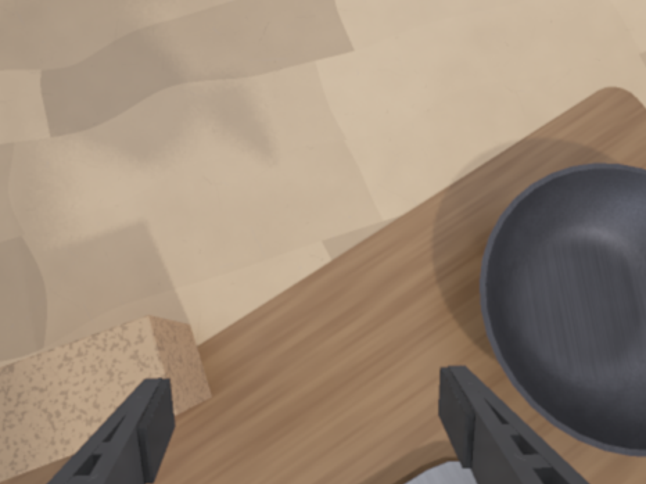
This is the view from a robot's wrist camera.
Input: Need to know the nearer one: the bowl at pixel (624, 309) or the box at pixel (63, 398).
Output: box
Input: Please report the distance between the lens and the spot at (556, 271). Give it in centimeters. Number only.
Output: 28.1
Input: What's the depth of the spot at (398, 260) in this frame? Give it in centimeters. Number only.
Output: 28.3
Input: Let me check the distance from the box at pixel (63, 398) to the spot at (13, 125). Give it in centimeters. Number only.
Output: 19.0
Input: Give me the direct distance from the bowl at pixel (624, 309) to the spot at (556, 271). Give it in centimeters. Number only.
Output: 4.2
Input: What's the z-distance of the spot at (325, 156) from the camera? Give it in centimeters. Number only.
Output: 29.6
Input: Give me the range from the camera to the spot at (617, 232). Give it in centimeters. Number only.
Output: 28.1
